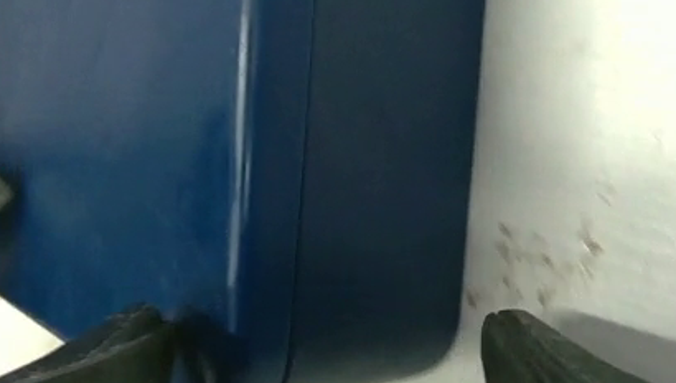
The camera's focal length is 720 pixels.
I need the actual distance from the spot at 201,91 to the spot at 668,360, not the on-screen one. [centimetres] Just the number.
Answer:
10.2
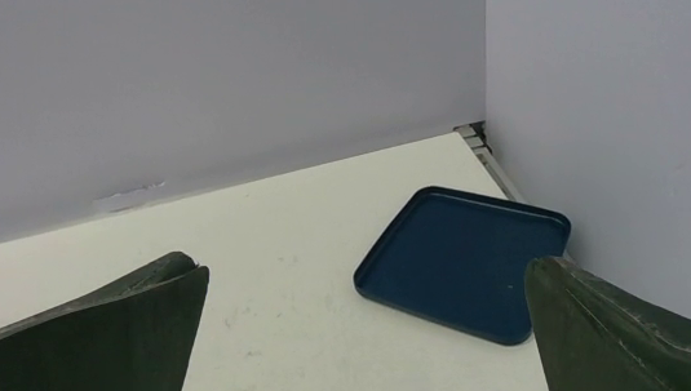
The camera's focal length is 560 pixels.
I need the actual distance from the spot at 641,309 to the spot at 275,138, not the on-screen one. [centimetres] Just the number.
Answer:
70.2
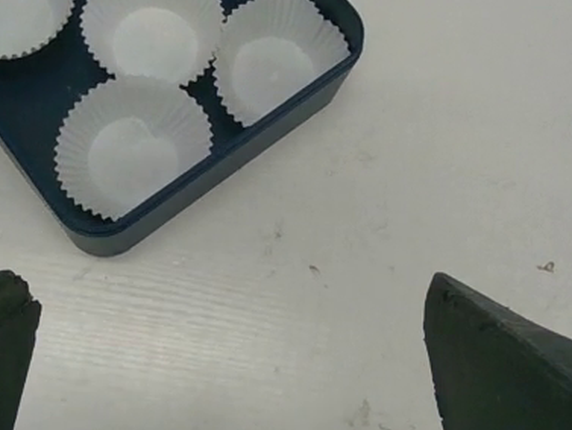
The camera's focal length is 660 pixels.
I need the actual distance from the spot at 516,363 to the spot at 35,271, not the on-screen one. [centimetres] Just the number.
Answer:
29.1
